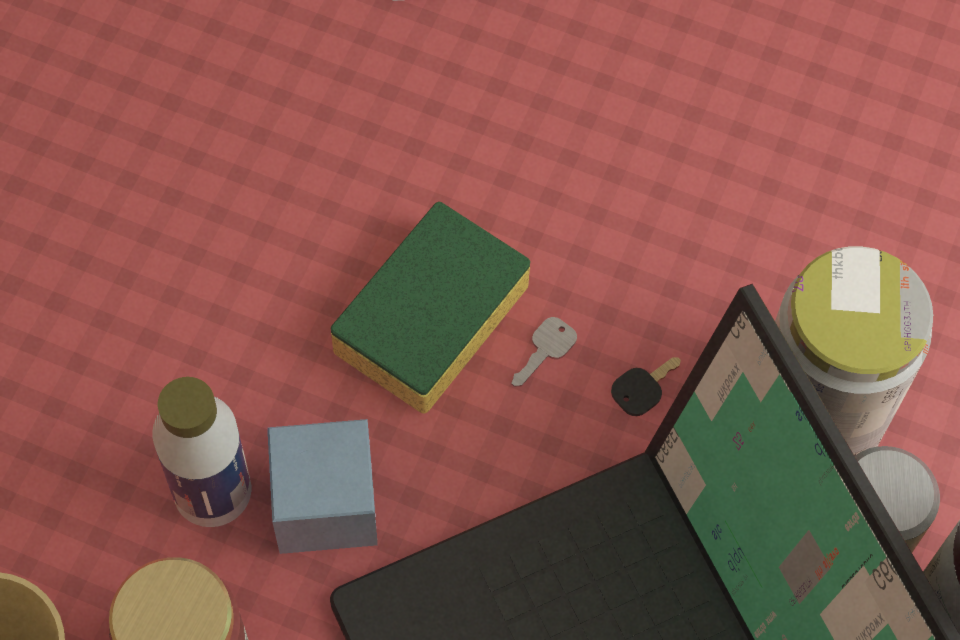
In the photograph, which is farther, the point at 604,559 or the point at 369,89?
the point at 369,89

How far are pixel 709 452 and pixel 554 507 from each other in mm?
109

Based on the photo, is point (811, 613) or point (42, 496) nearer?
point (811, 613)

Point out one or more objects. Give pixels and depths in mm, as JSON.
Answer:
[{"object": "key", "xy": [547, 346], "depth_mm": 1187}, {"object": "jar", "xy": [858, 336], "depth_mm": 1028}]

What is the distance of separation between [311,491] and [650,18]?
1.375 feet

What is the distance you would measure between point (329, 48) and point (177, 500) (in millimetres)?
336

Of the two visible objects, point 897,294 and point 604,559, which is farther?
point 604,559

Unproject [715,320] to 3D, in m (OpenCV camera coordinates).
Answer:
(0.145, 0.000, 1.200)

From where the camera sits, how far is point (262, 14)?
50.85 inches

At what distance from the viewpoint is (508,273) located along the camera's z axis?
1.172 m

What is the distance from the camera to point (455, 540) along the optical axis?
112.2cm

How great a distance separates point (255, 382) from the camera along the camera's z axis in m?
1.176

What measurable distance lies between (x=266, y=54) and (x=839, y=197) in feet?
1.260

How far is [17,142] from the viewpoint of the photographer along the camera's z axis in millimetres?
1246

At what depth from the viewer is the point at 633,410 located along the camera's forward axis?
1.168 m

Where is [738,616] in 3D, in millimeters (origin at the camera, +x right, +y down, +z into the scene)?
(147, 168, 1102)

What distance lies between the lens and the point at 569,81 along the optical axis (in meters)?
1.273

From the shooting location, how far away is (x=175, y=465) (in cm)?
105.3
